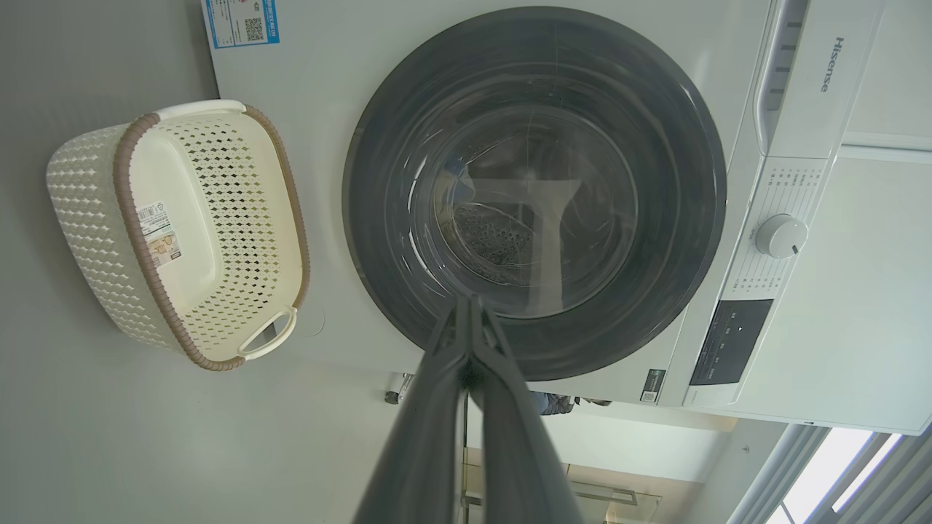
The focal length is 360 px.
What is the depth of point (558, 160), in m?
0.46
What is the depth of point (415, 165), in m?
0.47
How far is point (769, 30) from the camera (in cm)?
33.5
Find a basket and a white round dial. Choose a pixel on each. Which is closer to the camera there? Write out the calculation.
Basket: at (79, 190), depth: about 28.2 cm
White round dial: at (780, 236), depth: about 39.2 cm
Depths: 28.2 < 39.2
Closer to the camera: basket
